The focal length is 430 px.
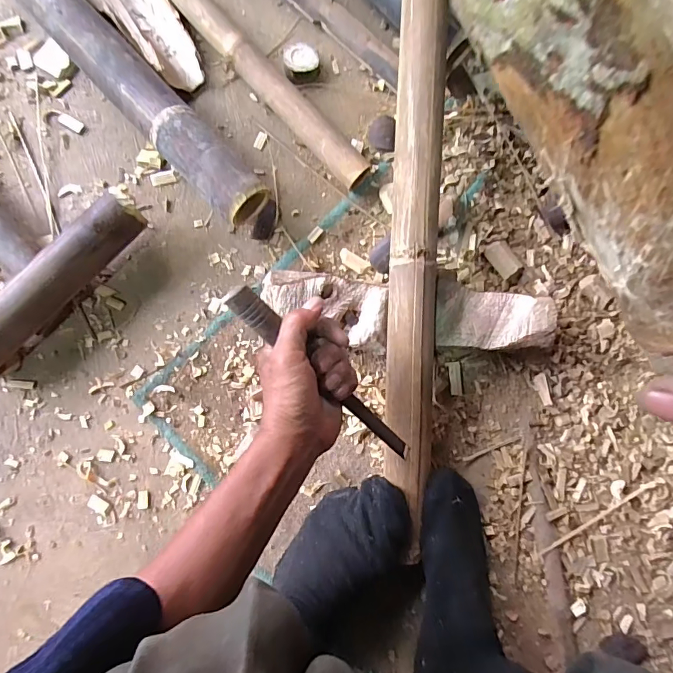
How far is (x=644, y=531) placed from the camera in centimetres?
51.9

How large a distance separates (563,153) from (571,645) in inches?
22.26

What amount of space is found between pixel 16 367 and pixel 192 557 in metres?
0.37

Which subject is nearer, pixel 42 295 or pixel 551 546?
pixel 42 295

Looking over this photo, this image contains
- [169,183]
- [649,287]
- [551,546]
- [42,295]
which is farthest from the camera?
[169,183]

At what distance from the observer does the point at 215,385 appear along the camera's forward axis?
1.716 feet

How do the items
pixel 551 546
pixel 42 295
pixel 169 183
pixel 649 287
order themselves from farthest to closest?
pixel 169 183, pixel 551 546, pixel 42 295, pixel 649 287

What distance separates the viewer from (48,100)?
563 millimetres

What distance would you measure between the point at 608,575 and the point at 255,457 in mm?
462

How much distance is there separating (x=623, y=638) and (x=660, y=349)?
0.50 metres

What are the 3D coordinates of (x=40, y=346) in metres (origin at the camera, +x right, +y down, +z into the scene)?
(-0.357, 0.012, 0.520)

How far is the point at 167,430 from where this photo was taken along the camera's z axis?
0.51m

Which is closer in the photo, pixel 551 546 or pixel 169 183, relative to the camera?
pixel 551 546

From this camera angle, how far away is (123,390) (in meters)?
0.52

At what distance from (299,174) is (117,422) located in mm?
386

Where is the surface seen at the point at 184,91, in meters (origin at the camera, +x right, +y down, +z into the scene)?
(-0.201, -0.324, 0.570)

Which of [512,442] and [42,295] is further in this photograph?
[512,442]

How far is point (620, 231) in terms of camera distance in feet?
0.53

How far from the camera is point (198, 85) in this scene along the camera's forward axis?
57.1 centimetres

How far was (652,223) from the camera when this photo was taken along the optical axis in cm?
15.2

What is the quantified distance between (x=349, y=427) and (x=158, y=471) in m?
0.23

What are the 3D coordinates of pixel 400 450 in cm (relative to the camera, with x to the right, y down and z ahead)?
(6.5, 11.7, 44.2)

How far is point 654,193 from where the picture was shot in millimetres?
146
